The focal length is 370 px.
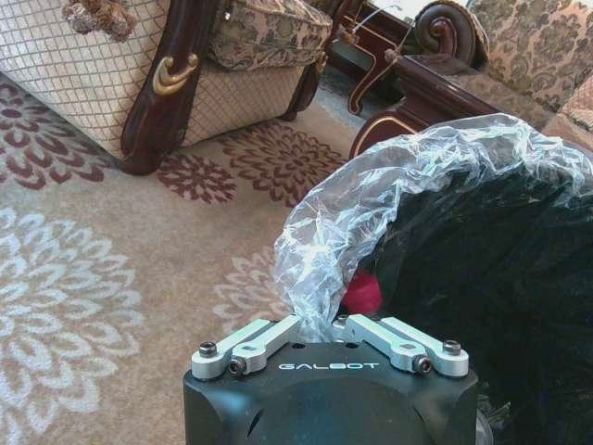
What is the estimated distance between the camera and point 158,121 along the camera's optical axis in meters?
0.827

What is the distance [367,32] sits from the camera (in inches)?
72.91

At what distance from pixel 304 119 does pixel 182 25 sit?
99.3 cm

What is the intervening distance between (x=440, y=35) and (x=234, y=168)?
121.3 centimetres

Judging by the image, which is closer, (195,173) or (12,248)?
(12,248)

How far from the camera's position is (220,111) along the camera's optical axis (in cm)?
105.5

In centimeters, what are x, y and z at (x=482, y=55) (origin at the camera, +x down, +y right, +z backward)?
(-79.4, 85.2, -166.9)

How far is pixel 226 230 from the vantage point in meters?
0.900

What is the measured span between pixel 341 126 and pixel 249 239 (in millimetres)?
1105

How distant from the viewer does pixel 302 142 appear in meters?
1.485

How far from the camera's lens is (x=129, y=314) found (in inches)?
24.84

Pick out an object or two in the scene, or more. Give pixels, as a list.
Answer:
- folded liner [389, 199]

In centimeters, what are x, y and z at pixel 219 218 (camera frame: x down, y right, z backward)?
(-2.2, -19.8, -92.2)

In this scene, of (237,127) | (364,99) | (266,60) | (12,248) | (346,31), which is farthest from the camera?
(364,99)

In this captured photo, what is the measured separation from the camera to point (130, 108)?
2.536 feet

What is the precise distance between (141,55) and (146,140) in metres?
0.182

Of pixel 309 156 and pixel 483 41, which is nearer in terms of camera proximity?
pixel 309 156

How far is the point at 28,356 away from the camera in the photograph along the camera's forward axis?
521 mm
